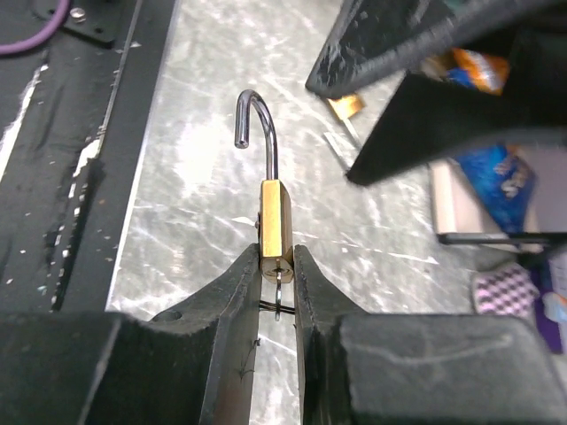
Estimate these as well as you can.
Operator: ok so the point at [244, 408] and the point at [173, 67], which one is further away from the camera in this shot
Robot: For the point at [244, 408] versus the point at [173, 67], the deeper object is the point at [173, 67].
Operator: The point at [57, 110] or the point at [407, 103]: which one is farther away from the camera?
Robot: Depth comparison of the point at [57, 110] and the point at [407, 103]: the farther is the point at [57, 110].
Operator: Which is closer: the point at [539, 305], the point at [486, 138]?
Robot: Weighing the point at [539, 305] against the point at [486, 138] for camera distance, the nearer is the point at [486, 138].
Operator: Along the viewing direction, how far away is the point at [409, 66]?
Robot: From where the picture was taken, the point at [409, 66] is about 111 mm away.
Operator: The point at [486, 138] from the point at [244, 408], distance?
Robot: The real-world distance between the point at [486, 138] and the point at [244, 408] is approximately 166 mm.
